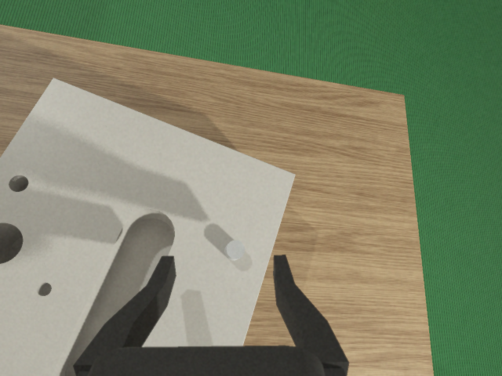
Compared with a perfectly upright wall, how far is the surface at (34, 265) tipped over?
About 90°

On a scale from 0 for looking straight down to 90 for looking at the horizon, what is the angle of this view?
About 21°

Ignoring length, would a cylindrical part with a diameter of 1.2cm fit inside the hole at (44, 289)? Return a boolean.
False

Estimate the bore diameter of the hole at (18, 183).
About 1.0cm

